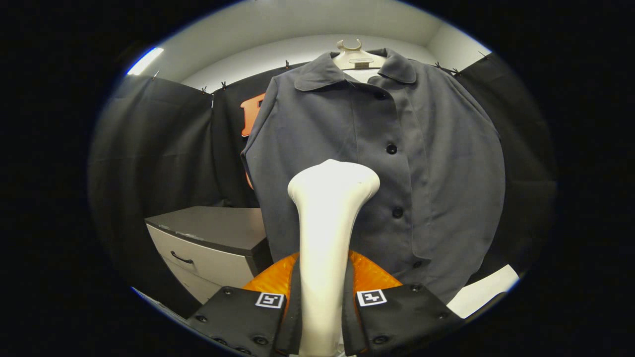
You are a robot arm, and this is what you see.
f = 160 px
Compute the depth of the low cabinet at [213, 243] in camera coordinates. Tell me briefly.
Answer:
Depth: 242 mm.
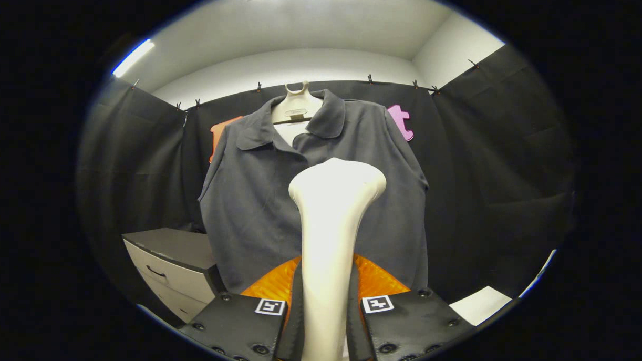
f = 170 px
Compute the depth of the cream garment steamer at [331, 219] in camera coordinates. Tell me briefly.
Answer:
Depth: 120 mm.
